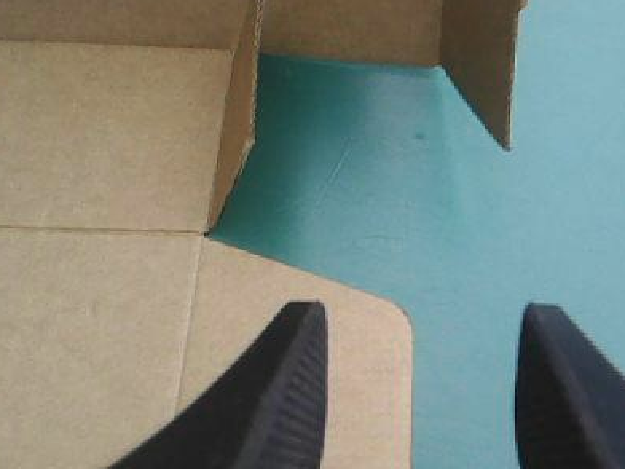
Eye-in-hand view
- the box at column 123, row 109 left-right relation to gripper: left
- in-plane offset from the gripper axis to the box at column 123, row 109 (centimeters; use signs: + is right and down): -14.5, 4.5
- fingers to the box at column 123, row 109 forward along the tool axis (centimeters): 26.6
